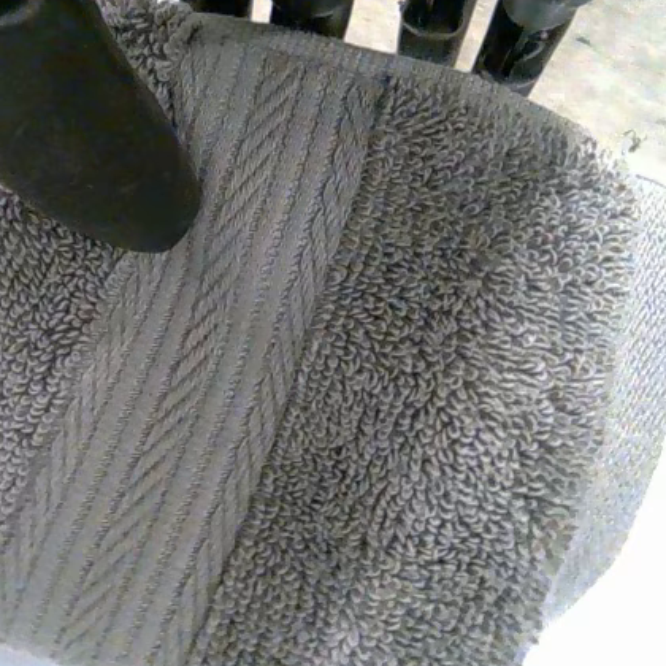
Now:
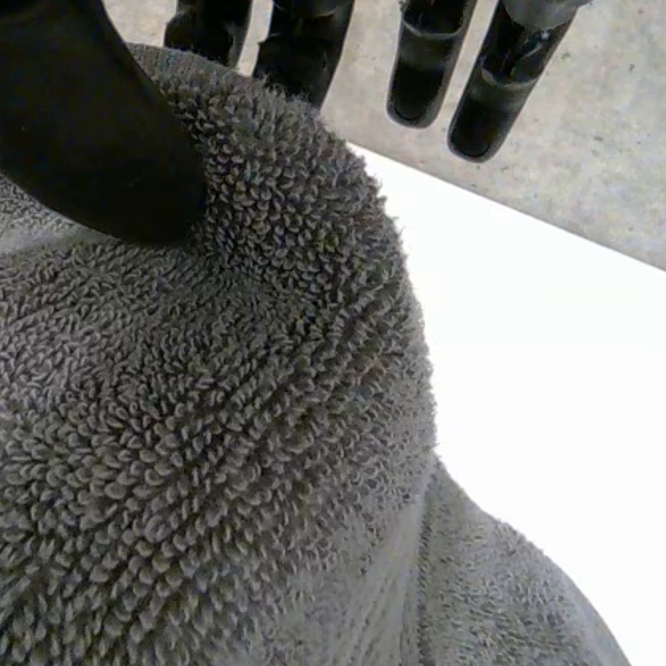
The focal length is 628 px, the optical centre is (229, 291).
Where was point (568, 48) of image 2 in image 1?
out of view
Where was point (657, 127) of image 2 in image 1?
out of view
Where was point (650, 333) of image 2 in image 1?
out of view
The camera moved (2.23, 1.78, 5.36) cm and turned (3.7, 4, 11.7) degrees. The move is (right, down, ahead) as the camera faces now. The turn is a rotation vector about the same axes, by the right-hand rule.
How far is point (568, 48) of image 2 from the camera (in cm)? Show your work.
Same point in image 1: out of view, so can't triangulate
Estimated depth ≈ 53.9 cm
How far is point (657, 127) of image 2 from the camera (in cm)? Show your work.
Same point in image 1: out of view, so can't triangulate
Estimated depth ≈ 52.3 cm
